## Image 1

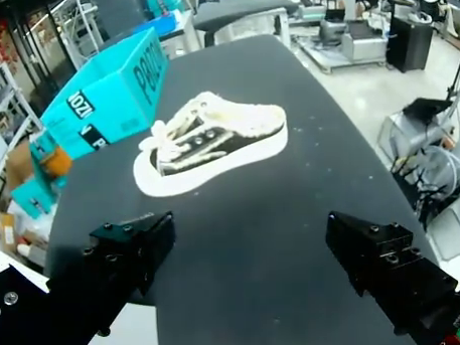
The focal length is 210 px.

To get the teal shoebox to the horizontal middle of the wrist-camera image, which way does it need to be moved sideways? Right
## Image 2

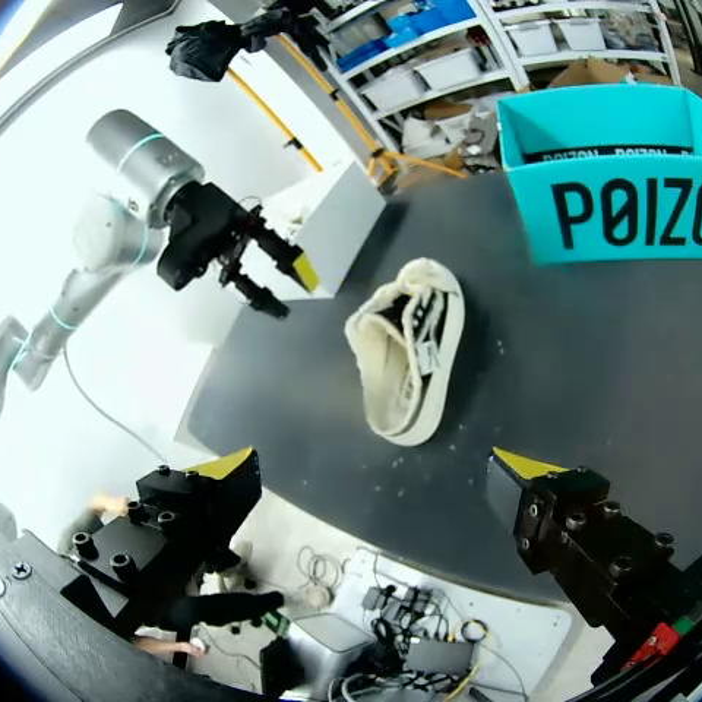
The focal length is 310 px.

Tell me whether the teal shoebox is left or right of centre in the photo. Right
